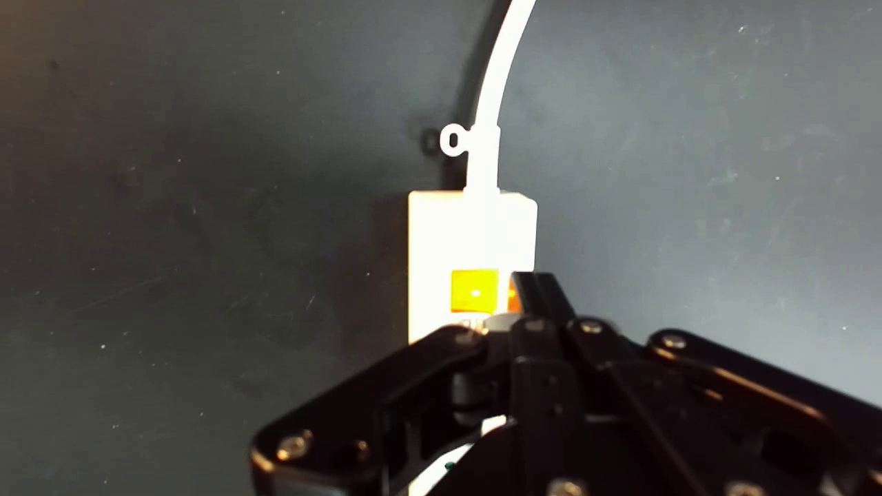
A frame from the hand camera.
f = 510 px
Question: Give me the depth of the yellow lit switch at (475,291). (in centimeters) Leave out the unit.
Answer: 21.0

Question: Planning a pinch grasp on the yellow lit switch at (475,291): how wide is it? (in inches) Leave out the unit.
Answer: 0.8

